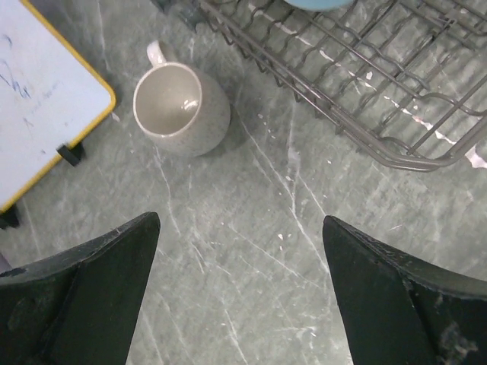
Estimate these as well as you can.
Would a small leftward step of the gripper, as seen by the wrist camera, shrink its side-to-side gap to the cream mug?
yes
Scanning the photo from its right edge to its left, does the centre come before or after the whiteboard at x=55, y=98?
before
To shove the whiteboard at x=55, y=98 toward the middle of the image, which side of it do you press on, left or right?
left
